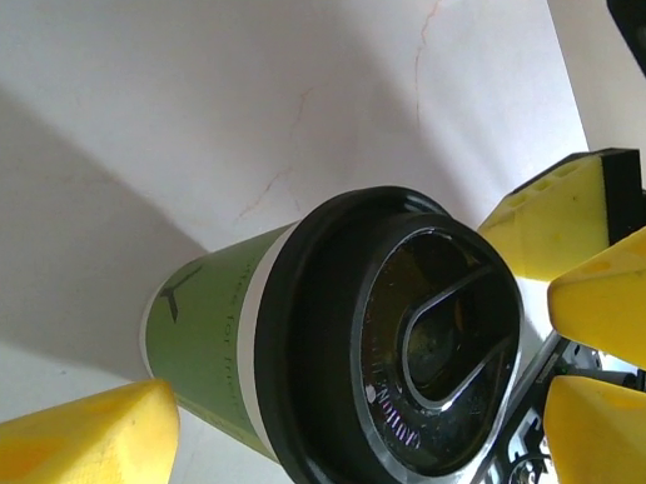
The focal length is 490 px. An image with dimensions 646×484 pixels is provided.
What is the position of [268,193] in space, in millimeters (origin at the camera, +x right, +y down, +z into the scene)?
(-28, -25, 254)

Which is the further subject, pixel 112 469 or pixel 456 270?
pixel 456 270

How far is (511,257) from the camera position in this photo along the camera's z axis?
0.637 ft

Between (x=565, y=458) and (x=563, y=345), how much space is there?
15.89 inches

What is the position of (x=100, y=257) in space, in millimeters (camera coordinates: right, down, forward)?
(-87, 6, 198)

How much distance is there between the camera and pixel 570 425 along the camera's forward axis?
83mm

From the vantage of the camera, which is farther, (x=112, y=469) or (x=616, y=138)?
(x=616, y=138)

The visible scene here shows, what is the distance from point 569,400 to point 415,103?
290mm

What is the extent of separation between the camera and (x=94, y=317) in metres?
0.20

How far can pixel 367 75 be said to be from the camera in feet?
1.03

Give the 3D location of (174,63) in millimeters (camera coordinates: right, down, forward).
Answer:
(-68, -82, 226)

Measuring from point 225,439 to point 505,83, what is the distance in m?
0.38

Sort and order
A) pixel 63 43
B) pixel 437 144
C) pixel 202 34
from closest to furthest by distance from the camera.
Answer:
1. pixel 63 43
2. pixel 202 34
3. pixel 437 144

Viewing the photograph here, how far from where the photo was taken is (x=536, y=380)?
410mm

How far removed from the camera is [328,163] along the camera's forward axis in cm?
28.3

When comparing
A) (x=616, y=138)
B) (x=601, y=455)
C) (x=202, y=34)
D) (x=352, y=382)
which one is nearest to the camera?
(x=601, y=455)

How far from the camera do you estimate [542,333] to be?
438mm

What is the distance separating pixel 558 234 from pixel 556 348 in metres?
0.29

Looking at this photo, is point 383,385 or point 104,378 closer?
point 383,385

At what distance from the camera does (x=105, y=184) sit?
20.2 centimetres

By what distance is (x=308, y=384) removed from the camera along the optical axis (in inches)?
4.55

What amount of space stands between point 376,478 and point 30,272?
0.467 ft

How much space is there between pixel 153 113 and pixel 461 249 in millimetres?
150
